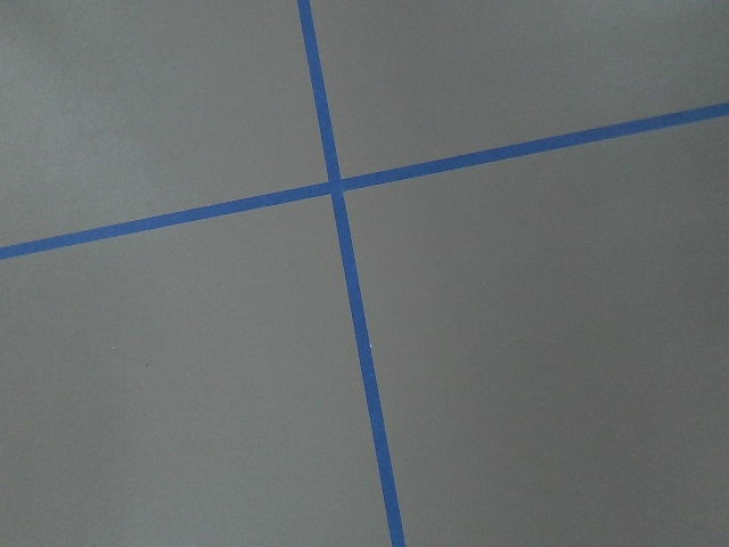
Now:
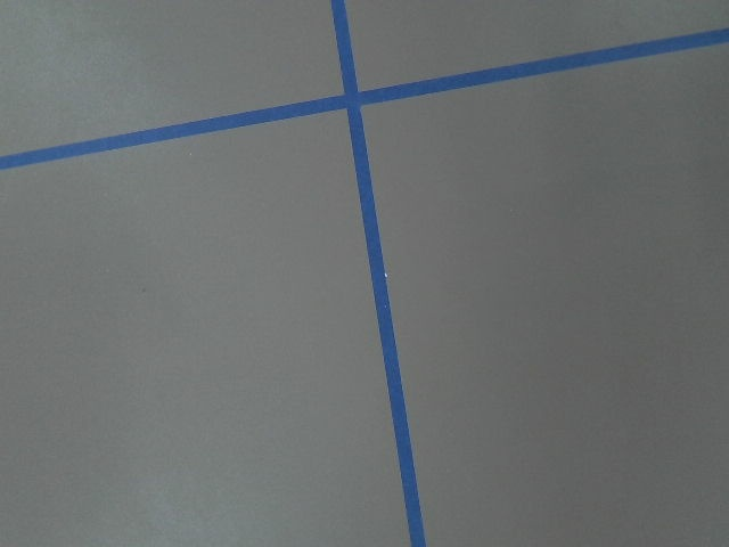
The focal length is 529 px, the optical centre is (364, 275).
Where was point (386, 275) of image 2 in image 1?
[371, 345]
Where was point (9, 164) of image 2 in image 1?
[24, 251]
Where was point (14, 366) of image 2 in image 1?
[26, 439]
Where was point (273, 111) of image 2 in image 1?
[265, 197]
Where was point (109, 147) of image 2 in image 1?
[116, 234]
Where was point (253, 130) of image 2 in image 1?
[246, 215]
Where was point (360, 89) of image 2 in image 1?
[343, 176]
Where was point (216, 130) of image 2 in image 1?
[213, 216]
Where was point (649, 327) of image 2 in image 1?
[618, 389]
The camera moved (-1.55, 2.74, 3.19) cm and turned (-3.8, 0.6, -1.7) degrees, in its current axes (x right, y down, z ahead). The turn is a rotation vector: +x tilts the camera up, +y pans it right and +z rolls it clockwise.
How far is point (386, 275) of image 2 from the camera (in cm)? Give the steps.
Same point in image 1: (371, 345)
Lens distortion: small
Without the rotation = (371, 345) rotated by (3.8, -0.6, 1.7) degrees = (364, 310)
Parallax in y = 310 − 275 = 35 px
Pixels from centre = 310 − 275 = 35 px
Depth = (focal length × move down − pixels from centre × move ahead) / parallax = (529 × 2.74 − 35 × 3.19) / 35 = (1449.46 − 111.65) / 35 = 1337.81 / 35 = 38.2 cm
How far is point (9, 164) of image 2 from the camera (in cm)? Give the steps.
Same point in image 1: (24, 251)
Lens distortion: small
Without the rotation = (24, 251) rotated by (3.8, -0.6, 1.7) degrees = (15, 205)
Parallax in y = 205 − 164 = 41 px
Pixels from centre = 205 − 275 = -70 px
Depth = (focal length × move down − pixels from centre × move ahead) / parallax = (529 × 2.74 − (-70) × 3.19) / 41 = (1449.46 − (-223.3)) / 41 = 1672.76 / 41 = 40.8 cm
